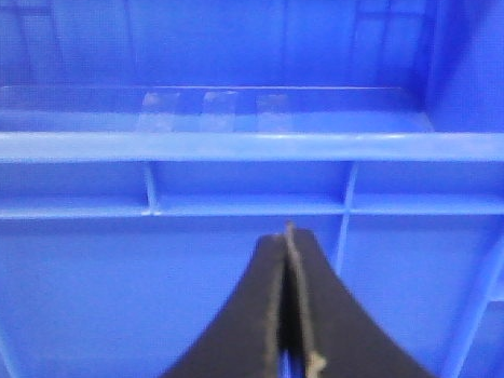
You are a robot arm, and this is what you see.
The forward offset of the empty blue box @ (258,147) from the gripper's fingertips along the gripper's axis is 5.7 cm.
